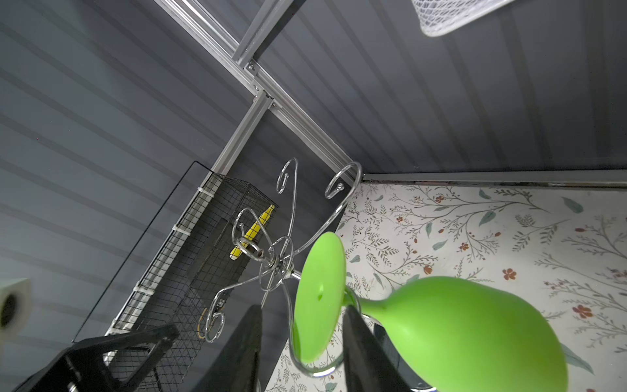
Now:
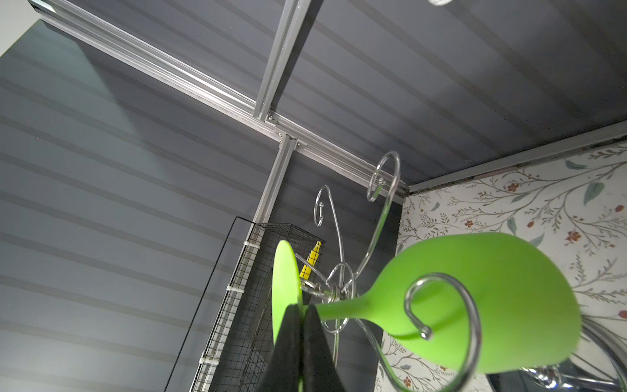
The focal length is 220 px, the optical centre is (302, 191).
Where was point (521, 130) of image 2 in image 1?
[460, 155]
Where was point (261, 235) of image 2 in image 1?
[217, 185]
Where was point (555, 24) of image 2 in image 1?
[508, 79]
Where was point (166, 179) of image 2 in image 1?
[119, 99]
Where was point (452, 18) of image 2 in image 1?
[439, 39]
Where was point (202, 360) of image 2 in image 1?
[136, 288]
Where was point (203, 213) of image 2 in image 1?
[158, 148]
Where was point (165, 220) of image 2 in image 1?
[113, 144]
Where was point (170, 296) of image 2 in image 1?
[109, 224]
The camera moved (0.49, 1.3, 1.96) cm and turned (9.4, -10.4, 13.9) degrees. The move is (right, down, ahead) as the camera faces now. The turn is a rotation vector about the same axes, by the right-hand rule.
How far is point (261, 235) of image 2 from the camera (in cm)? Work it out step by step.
Same point in image 1: (217, 185)
Lens distortion: small
With the camera's turn undone = (217, 185) rotated by (-9.4, 10.4, -13.9) degrees = (264, 236)
Shift in x = 264 − 261 = 3 px, too small to triangulate
Depth ≈ 49.5 cm
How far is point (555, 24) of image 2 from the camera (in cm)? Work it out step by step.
Same point in image 1: (508, 79)
Lens distortion: small, but non-square pixels can throw off triangulation
Depth ≈ 24.9 cm
